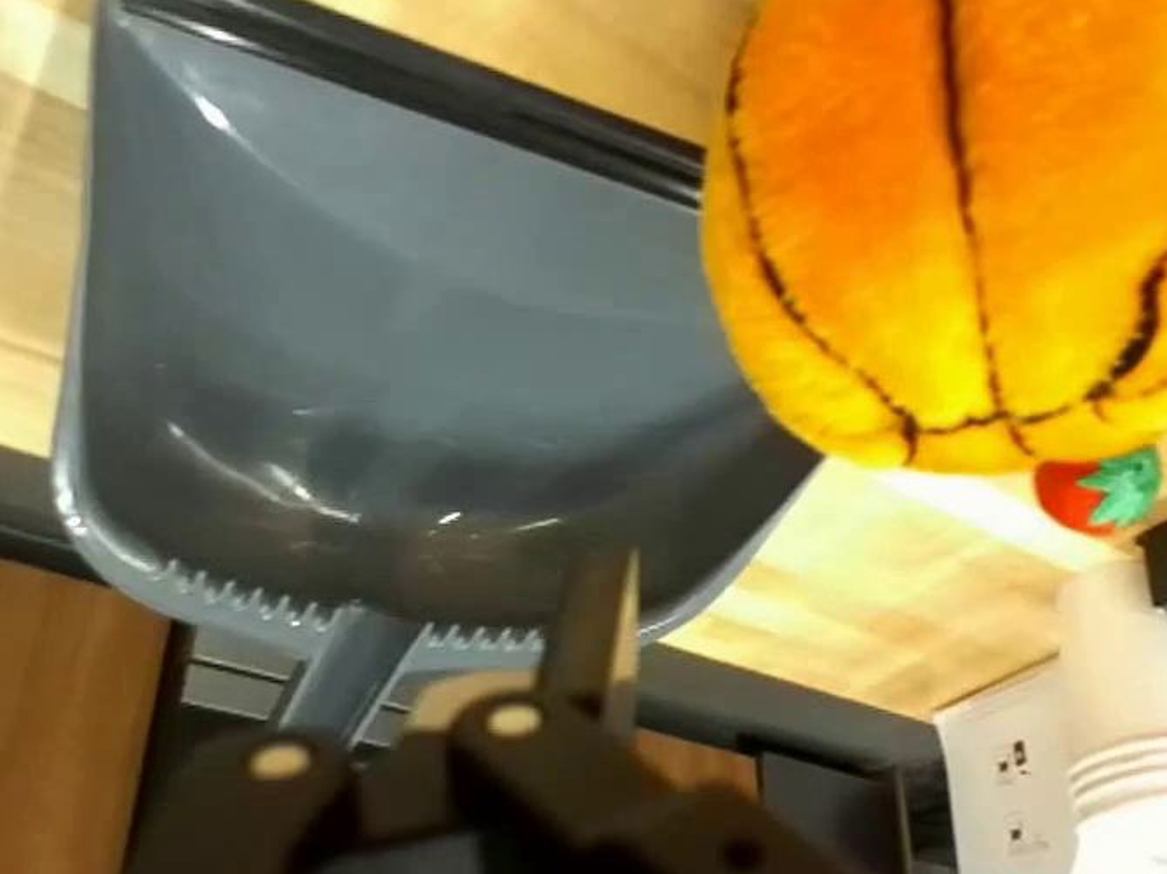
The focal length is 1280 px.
**how wide is the dustpan, more than 9 cm?**
yes

